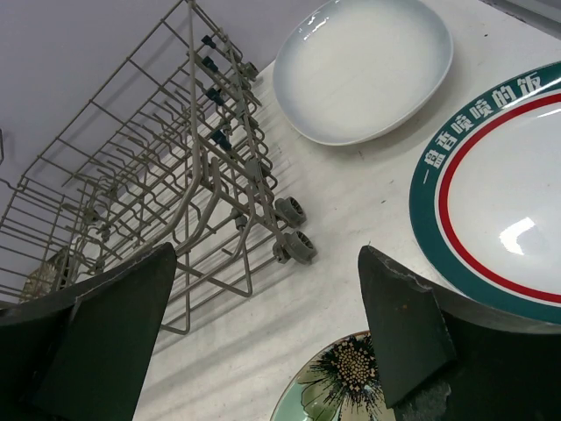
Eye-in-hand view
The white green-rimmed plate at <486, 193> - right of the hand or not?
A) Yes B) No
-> A
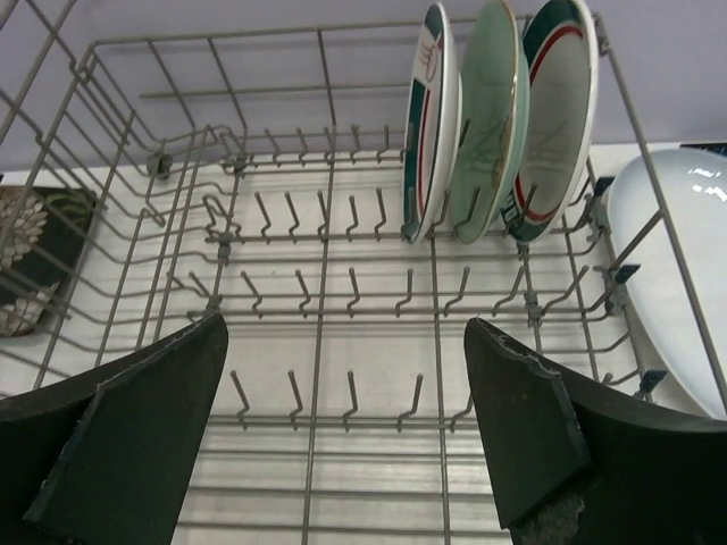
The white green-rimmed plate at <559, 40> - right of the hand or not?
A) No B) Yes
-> B
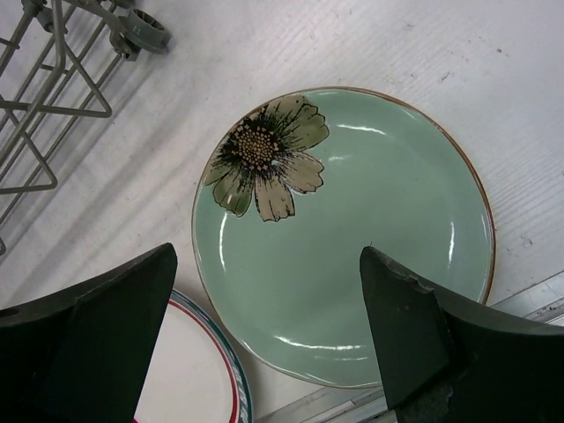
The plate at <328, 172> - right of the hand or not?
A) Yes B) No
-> A
